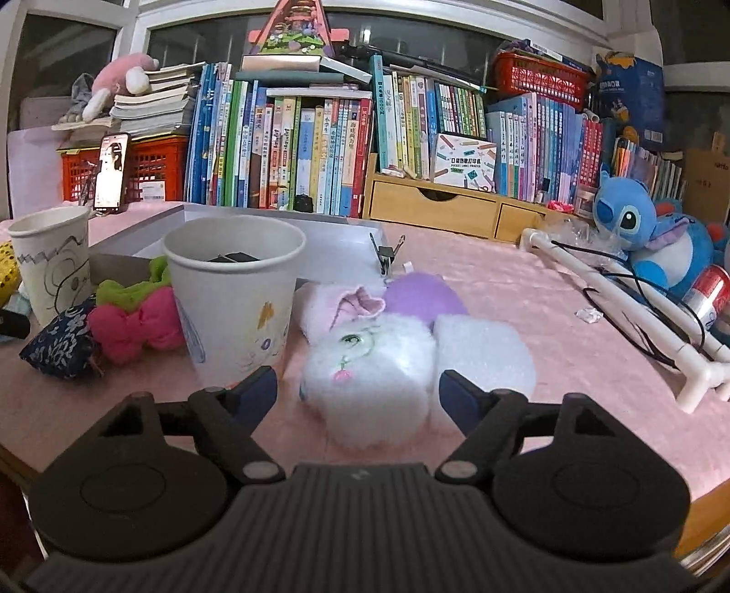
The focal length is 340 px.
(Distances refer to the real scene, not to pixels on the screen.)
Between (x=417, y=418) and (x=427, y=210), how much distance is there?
50.3 cm

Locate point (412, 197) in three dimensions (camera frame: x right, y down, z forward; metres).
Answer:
(0.094, -0.169, 0.599)

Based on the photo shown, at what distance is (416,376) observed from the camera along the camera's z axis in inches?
6.64

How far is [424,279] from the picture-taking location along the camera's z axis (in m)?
0.257

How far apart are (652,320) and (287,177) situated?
646 millimetres

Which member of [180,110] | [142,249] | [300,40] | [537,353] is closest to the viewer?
[537,353]

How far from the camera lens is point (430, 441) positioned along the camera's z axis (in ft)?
0.555

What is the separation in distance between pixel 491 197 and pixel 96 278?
0.626 metres

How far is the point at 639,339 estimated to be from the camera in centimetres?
30.1

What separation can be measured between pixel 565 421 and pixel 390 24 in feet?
3.083

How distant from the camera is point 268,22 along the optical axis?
547mm

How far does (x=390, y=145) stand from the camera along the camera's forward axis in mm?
627

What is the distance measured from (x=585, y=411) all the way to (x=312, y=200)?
0.650 metres

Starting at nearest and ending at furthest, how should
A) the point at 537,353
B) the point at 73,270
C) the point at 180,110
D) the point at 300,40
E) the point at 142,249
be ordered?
the point at 73,270 < the point at 537,353 < the point at 142,249 < the point at 180,110 < the point at 300,40

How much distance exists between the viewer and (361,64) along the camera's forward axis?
588mm

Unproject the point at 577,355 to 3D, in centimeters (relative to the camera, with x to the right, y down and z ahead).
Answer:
(19.9, 5.9, 26.2)

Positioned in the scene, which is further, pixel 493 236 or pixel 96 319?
pixel 493 236

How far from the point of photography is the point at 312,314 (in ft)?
0.716

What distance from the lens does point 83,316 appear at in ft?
0.532

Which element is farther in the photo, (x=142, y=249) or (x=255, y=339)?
(x=142, y=249)

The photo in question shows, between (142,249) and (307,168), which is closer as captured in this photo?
(142,249)

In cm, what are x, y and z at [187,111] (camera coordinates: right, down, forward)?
(-33.5, -34.6, 53.3)

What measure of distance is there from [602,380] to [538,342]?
7.2cm
